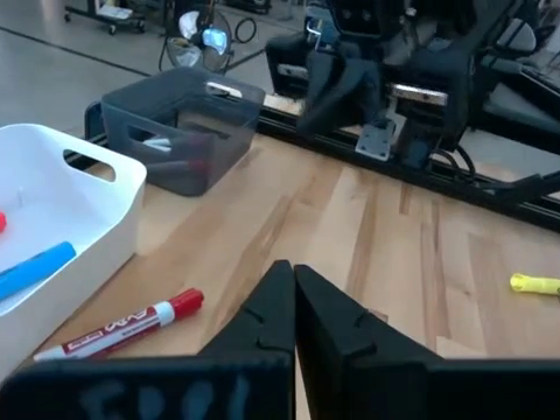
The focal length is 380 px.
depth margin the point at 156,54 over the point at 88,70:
21.4 inches
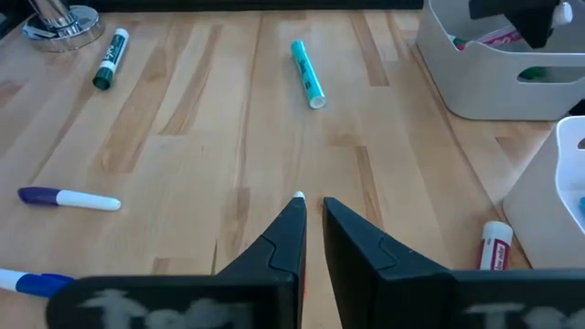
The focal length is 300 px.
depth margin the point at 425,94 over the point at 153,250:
4.6 inches
